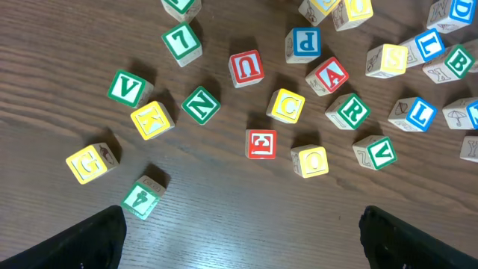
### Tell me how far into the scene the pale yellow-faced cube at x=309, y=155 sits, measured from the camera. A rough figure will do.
26 cm

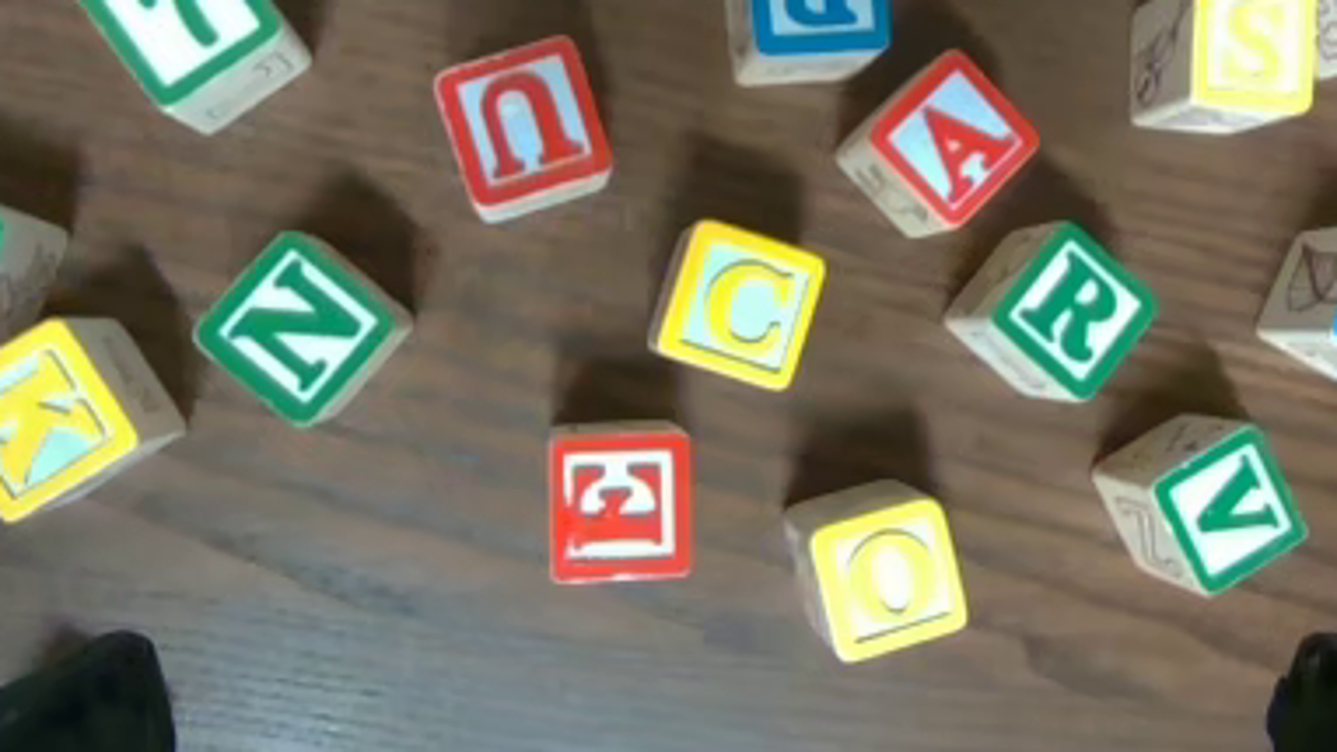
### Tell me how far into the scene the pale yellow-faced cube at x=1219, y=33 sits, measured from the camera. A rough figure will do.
26 cm

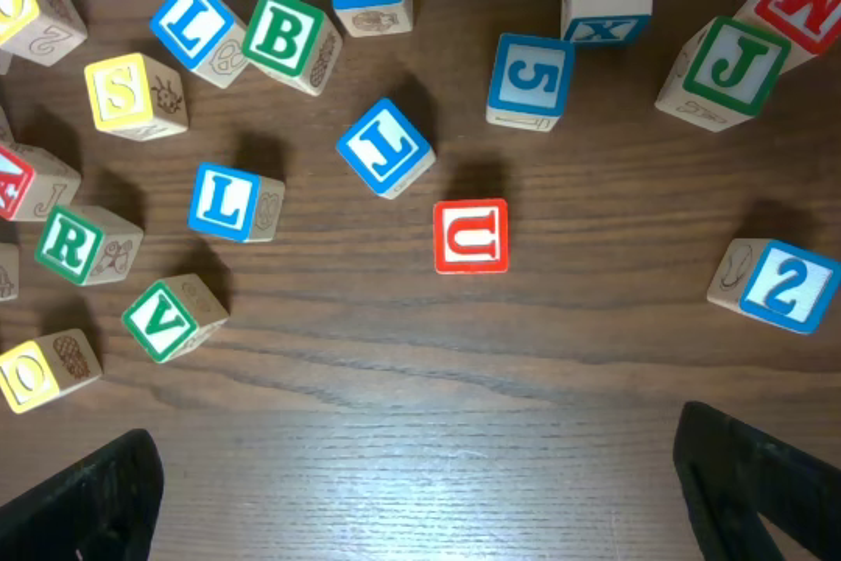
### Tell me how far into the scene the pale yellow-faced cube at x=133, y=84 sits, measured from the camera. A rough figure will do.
23 cm

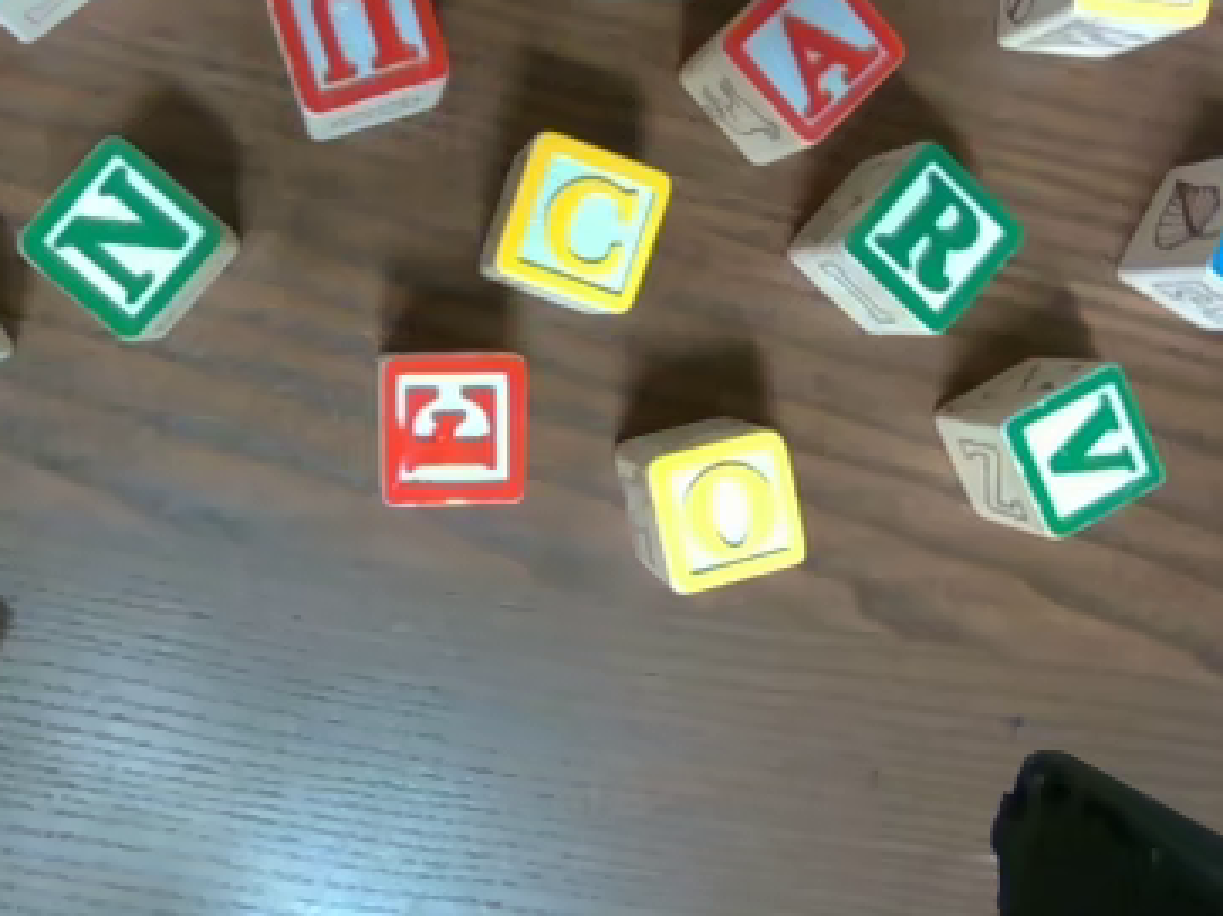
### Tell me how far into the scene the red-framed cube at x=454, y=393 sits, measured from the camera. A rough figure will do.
22 cm

